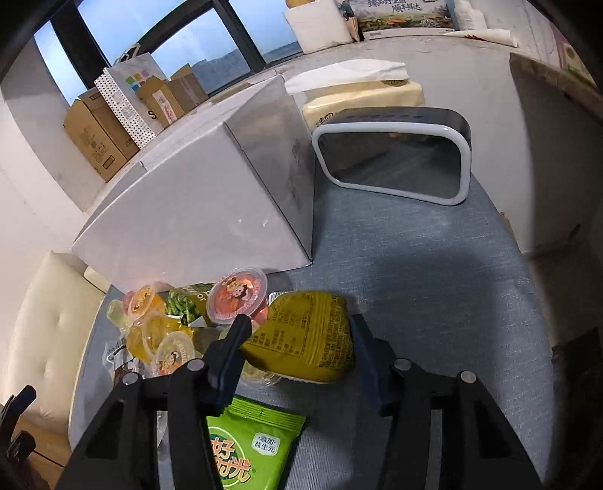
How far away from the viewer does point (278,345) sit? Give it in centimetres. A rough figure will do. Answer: 10 centimetres
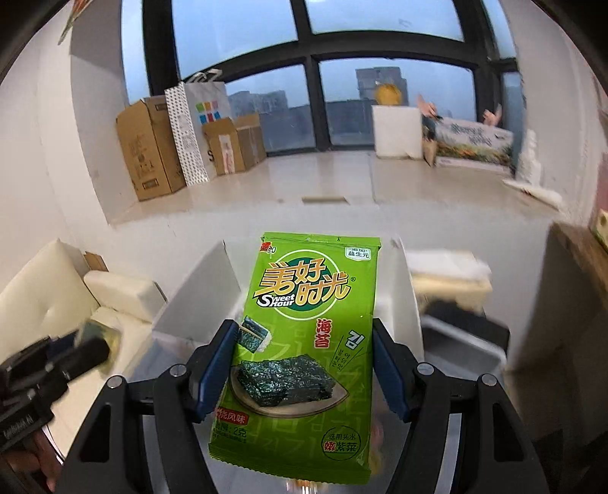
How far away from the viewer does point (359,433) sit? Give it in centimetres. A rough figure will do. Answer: 8 centimetres
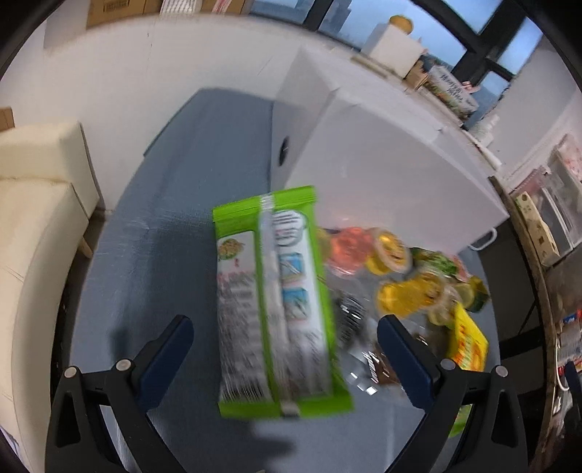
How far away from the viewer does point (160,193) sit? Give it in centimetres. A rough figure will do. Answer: 16 centimetres
